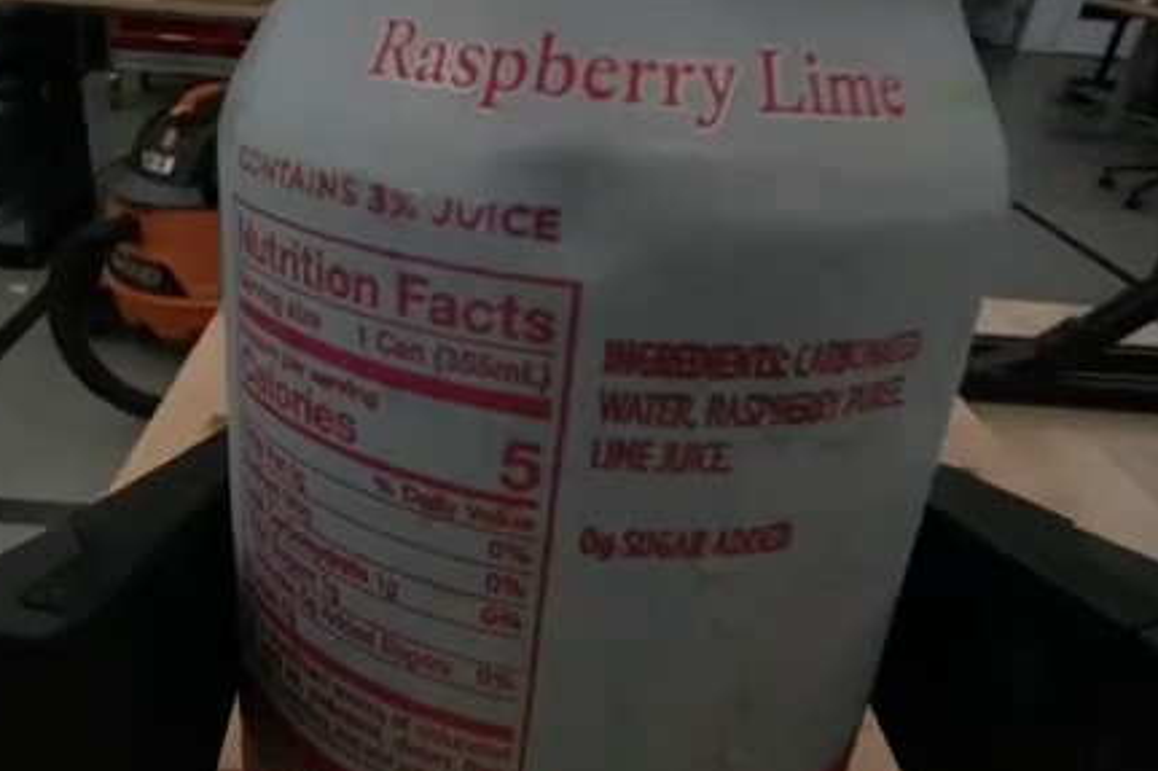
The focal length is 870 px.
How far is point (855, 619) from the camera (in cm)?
6.7
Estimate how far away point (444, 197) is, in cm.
5.2
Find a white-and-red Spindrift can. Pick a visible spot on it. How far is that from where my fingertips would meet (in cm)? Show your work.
Where the fingertips would meet: at (561, 466), depth ≈ 11.0 cm
White-and-red Spindrift can: at (616, 170), depth ≈ 4.8 cm
Ahead = object depth - fingertip depth = 4.8 - 11.0 = -6.2 cm
Right of the fingertips ≈ -0.3 cm
Down from the fingertips ≈ -2.7 cm
Straight-line distance = √(ahead² + right² + down²) = √((-6.2)² + (-0.3)² + (-2.7)²) = 6.8 cm
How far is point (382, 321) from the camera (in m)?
0.056
